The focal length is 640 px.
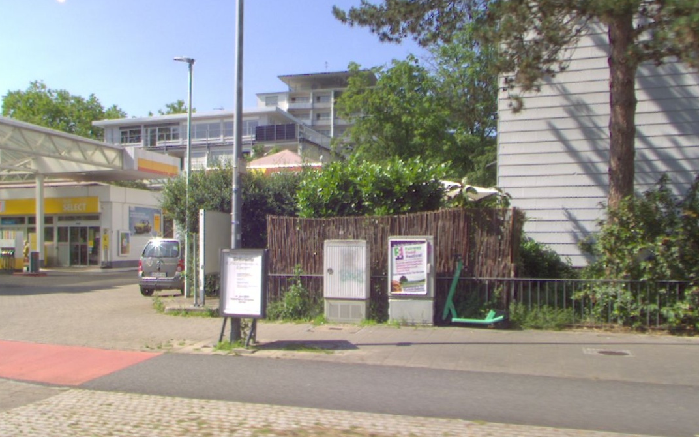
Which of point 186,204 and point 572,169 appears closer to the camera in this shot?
point 186,204

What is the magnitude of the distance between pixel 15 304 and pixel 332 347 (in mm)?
9004

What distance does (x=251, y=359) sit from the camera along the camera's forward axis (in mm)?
8029

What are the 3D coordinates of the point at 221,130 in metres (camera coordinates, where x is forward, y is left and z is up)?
(54.24, 10.97, 7.18)

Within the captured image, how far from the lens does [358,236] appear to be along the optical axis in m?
11.5

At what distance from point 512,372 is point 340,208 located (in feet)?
18.9

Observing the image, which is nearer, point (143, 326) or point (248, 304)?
point (248, 304)

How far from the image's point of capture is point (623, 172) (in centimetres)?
1332

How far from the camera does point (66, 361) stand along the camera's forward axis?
315 inches

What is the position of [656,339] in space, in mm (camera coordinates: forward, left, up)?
(9791, -4503, -1723)

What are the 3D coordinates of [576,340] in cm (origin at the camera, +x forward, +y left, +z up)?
(958, -328, -172)

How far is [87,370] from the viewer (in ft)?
24.6

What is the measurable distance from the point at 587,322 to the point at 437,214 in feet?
10.9

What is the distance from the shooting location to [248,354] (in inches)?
331

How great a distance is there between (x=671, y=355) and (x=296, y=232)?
623cm

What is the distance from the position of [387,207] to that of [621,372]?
5.26 meters

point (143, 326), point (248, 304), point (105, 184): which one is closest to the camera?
point (248, 304)

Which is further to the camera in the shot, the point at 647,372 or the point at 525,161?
the point at 525,161

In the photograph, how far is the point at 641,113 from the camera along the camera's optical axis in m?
15.7

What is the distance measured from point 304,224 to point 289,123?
4590 cm

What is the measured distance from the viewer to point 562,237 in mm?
16075

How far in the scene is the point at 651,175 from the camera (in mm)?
15608

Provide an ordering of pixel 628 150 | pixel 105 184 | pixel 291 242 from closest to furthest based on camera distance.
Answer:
pixel 291 242, pixel 628 150, pixel 105 184
